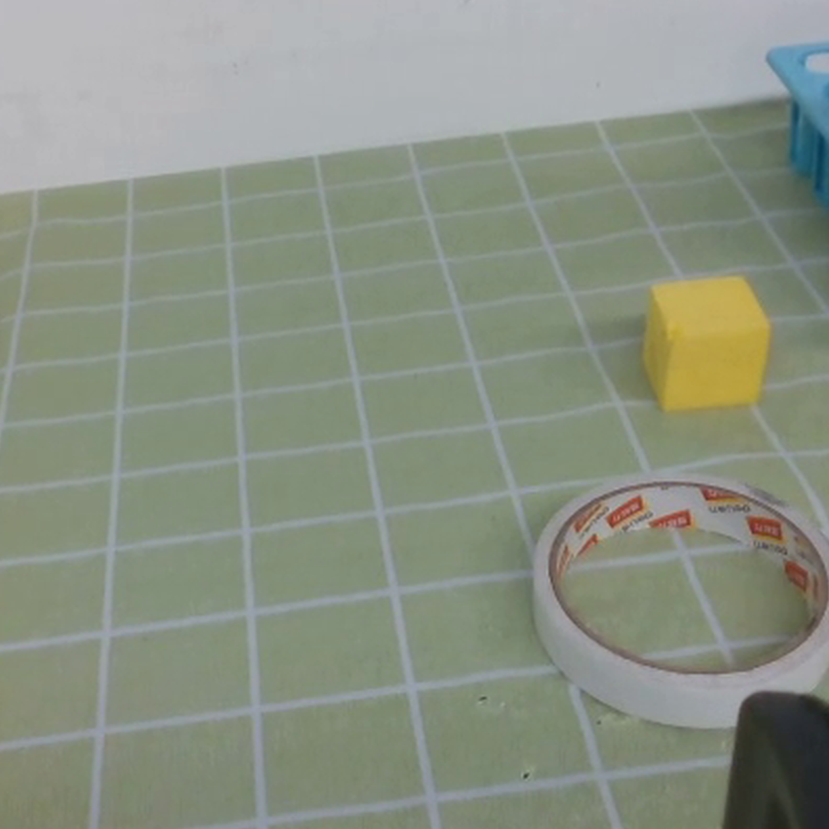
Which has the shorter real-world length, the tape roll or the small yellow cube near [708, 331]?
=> The small yellow cube
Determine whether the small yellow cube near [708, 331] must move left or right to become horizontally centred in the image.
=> Left
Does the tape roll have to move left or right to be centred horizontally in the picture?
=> Left
